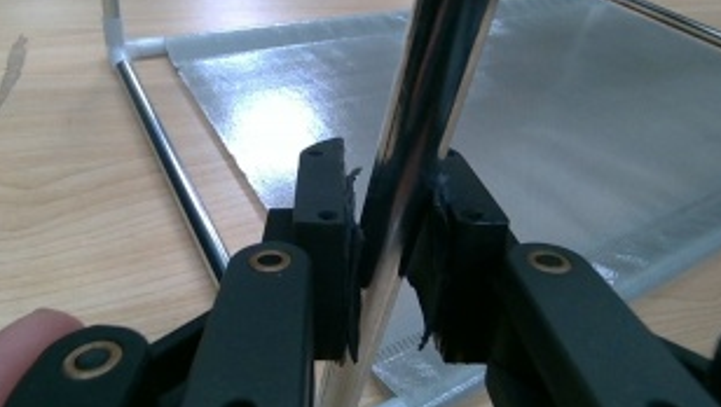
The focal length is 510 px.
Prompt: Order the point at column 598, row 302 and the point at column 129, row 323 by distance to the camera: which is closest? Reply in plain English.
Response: The point at column 598, row 302, it seems.

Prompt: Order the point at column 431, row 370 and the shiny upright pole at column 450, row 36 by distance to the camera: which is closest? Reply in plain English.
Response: The shiny upright pole at column 450, row 36, it seems.

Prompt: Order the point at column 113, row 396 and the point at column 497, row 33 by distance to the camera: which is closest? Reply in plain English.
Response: The point at column 113, row 396, it seems.

